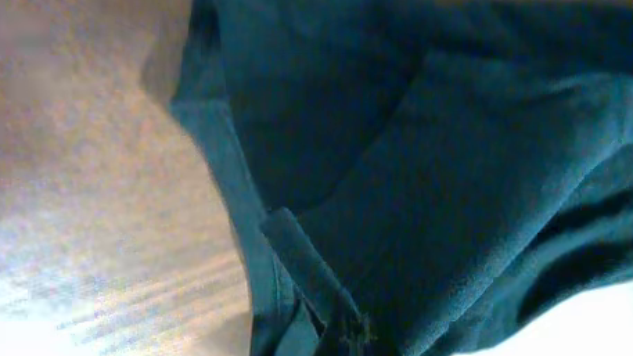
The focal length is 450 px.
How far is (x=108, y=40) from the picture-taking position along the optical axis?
7.02 inches

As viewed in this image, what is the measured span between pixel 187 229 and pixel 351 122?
9.2 cm

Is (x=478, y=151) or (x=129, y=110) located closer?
(x=129, y=110)

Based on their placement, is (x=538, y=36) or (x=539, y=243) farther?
(x=539, y=243)

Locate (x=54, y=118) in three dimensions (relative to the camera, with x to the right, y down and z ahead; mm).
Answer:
(-100, -23, 183)

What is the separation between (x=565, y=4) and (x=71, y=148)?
0.246 m

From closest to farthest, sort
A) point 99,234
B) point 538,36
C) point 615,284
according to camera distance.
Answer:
point 99,234 → point 538,36 → point 615,284

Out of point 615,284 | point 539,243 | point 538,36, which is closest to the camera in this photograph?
point 538,36

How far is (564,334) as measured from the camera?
0.327 m

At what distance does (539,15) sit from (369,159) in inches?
4.62

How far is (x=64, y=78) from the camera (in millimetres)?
179

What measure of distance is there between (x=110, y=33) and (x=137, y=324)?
134 mm

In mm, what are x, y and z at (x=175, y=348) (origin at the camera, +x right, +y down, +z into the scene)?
(-70, 86, 235)

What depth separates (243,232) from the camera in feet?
0.727

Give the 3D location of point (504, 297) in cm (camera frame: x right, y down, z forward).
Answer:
(12.5, 7.9, 28.6)

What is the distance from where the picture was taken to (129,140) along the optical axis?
0.634ft

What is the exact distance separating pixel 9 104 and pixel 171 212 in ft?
0.238

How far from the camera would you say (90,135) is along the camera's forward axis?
18.9 cm

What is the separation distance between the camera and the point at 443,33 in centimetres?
21.5

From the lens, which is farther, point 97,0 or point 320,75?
point 320,75

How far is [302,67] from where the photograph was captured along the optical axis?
0.675ft

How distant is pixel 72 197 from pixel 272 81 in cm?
9.6

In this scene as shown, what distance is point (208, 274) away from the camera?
0.226 m
